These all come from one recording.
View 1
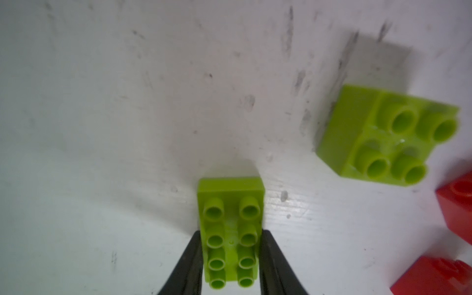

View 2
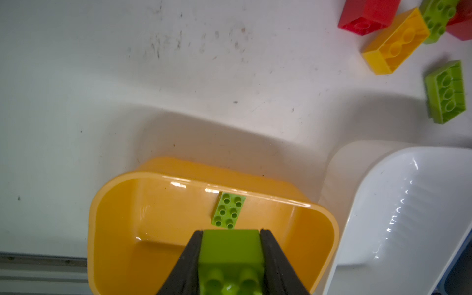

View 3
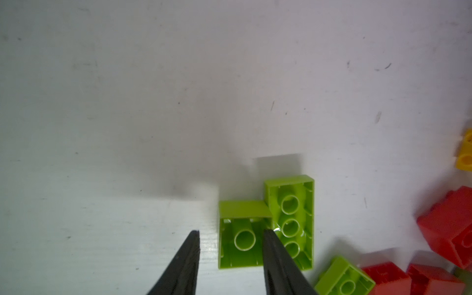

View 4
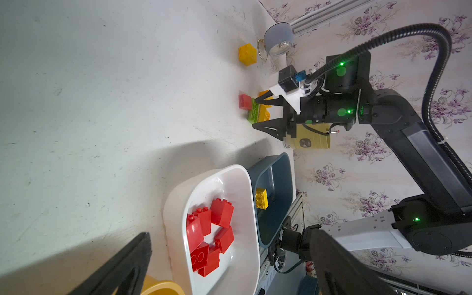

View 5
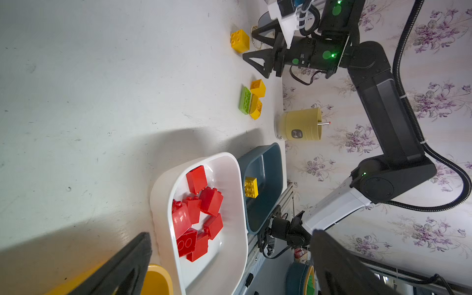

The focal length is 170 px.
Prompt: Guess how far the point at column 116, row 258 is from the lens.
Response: Approximately 7.2 cm

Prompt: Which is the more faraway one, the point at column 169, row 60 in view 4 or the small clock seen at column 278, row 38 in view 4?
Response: The small clock seen at column 278, row 38 in view 4

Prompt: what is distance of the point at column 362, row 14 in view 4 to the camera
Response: Approximately 64.6 cm

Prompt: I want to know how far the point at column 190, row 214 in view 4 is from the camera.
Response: Approximately 25.6 cm

